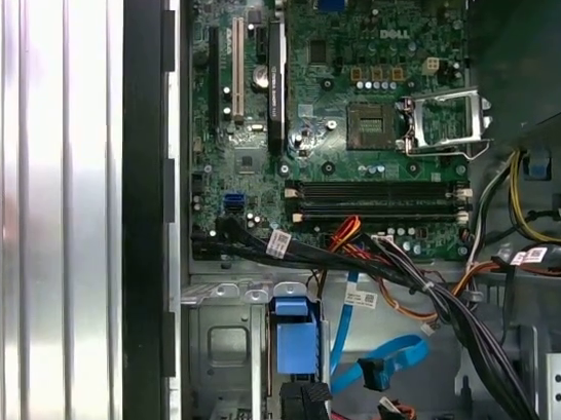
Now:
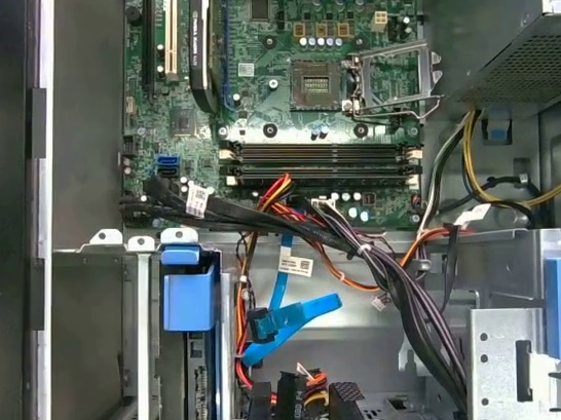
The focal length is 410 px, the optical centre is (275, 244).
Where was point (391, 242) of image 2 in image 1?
[441, 273]
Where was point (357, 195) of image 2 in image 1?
[411, 230]
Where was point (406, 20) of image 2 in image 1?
[456, 65]
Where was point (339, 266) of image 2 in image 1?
[393, 295]
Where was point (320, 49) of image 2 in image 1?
[374, 92]
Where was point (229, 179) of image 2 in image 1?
[295, 216]
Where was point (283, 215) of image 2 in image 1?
[351, 254]
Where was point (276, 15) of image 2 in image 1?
[335, 60]
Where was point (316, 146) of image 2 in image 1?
[372, 183]
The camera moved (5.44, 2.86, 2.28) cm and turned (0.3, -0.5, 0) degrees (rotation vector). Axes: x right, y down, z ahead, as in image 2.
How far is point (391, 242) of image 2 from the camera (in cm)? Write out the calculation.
Match in image 1: (441, 273)
Lens distortion: small
With the camera's turn undone = (441, 273) rotated by (-0.3, 0.5, 0) degrees = (445, 275)
Shift in x = 445 - 391 = 54 px
Pixels from centre = 445 - 275 = 170 px
Depth = (focal length * move right - pixels from centre * move ahead) / shift = (410 * 5.44 - 170 * 2.28) / 54 = (2230.4 - 387.6) / 54 = 1842.8 / 54 = 34.1 cm
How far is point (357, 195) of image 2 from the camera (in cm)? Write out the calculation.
Match in image 1: (411, 230)
Lens distortion: small
With the camera's turn undone = (411, 230) rotated by (-0.3, 0.5, 0) degrees = (415, 232)
Shift in x = 415 - 357 = 58 px
Pixels from centre = 415 - 275 = 140 px
Depth = (focal length * move right - pixels from centre * move ahead) / shift = (410 * 5.44 - 140 * 2.28) / 58 = (2230.4 - 319.2) / 58 = 1911.2 / 58 = 33.0 cm
